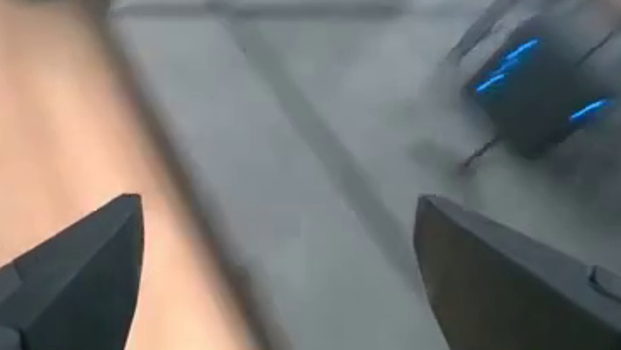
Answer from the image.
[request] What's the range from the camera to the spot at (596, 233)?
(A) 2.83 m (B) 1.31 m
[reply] A
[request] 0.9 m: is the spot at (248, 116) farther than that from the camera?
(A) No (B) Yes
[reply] B
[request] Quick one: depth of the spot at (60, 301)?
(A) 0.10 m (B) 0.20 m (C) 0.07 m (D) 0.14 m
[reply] C
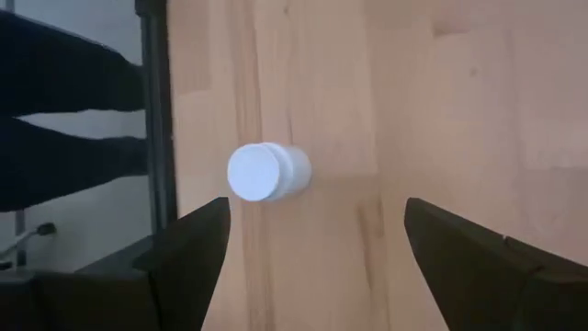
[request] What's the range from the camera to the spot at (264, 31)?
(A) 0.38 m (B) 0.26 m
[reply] B
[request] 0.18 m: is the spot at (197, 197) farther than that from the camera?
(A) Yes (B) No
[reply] A
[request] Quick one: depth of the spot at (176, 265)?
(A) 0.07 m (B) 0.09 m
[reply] A
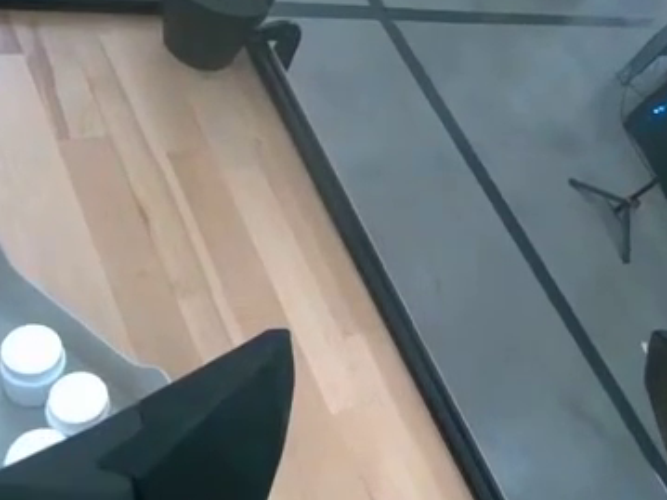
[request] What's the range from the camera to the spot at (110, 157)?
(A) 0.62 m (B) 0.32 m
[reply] A
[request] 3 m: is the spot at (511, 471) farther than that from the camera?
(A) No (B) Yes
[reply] A
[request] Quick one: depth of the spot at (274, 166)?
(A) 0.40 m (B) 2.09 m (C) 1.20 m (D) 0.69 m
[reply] D
